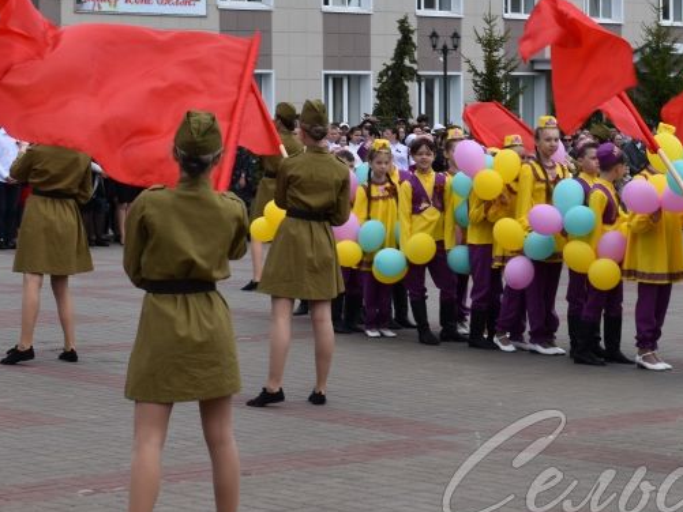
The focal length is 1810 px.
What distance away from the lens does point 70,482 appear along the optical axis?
912 centimetres

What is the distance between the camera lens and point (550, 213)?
13.8 m

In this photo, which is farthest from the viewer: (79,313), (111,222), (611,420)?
(111,222)

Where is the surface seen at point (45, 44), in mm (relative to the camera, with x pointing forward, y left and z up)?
(9101, 1480, 1062)

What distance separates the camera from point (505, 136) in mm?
15773

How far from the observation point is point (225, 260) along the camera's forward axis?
754 cm

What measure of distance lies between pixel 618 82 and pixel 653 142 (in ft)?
1.47

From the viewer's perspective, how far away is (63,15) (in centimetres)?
3696

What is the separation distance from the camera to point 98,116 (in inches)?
337

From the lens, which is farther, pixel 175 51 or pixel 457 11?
pixel 457 11

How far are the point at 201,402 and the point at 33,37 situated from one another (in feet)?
8.43

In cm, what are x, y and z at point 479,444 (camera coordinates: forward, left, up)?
(1025, -78, -107)

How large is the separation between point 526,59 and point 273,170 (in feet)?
15.2

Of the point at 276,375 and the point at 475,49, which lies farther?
the point at 475,49

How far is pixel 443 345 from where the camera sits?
1526cm

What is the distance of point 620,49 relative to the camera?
11.4 m

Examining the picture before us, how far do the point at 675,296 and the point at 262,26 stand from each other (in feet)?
75.7

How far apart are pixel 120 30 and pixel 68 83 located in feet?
1.20

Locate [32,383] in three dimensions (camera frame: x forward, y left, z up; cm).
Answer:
(1263, 213, -88)

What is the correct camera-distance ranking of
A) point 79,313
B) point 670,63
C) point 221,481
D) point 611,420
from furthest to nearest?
point 670,63 > point 79,313 > point 611,420 > point 221,481

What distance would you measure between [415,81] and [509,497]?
3386 centimetres

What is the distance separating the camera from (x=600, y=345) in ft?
47.8

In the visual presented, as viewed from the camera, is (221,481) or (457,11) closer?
(221,481)
